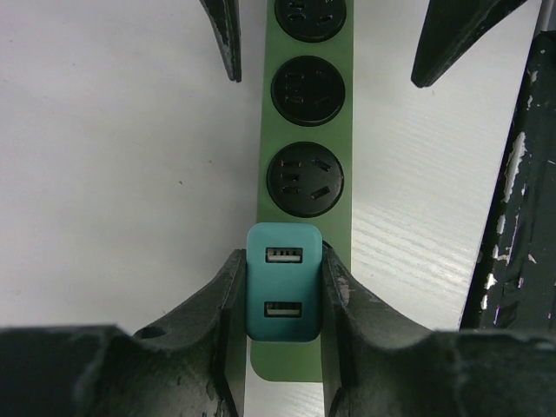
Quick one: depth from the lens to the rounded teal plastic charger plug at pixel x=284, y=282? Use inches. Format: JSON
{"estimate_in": 4.9}
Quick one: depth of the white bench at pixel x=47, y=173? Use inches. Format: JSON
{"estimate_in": 8.4}
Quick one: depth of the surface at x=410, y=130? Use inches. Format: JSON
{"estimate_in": 8.8}
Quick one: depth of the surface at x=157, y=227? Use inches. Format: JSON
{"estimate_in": 8.2}
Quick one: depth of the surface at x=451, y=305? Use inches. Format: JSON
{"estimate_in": 8.0}
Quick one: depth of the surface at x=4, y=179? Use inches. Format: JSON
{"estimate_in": 8.3}
